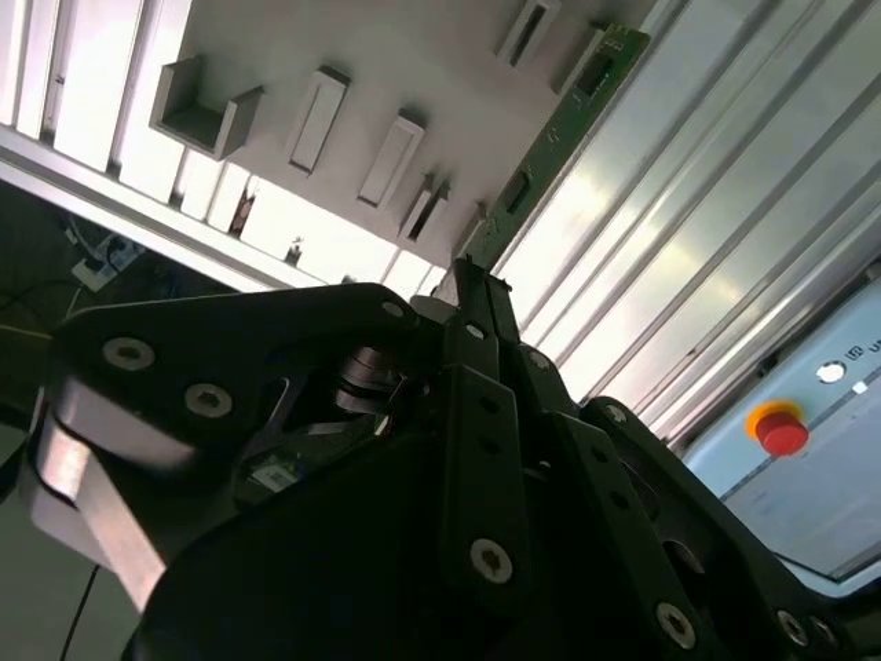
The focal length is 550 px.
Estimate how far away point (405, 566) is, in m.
0.067
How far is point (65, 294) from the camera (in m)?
1.340
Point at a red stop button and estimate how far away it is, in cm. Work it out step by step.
Pixel: (781, 431)
Endpoints: (764, 402), (790, 454)
Apparent size = √((790 − 764)² + (454 − 402)²) = 58 px
True size ≈ 3.7 cm
Depth = focal length × true size / apparent size = 550 × 3.7 / 58 = 35.1 cm
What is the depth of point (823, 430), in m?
0.380
